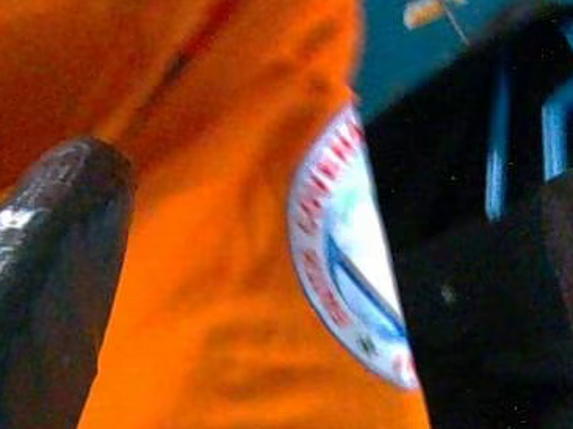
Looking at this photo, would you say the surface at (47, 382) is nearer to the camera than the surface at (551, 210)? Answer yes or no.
yes

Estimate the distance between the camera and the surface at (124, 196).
The depth of the surface at (124, 196) is 9.2cm.

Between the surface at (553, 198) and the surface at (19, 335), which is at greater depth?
When the surface at (553, 198) and the surface at (19, 335) are compared by camera distance, the farther is the surface at (553, 198).

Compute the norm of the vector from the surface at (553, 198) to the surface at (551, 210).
distance from the surface at (553, 198) to the surface at (551, 210) is roughly 0.2cm

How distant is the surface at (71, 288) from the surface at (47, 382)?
The surface at (47, 382) and the surface at (71, 288) sit about 1.0cm from each other.

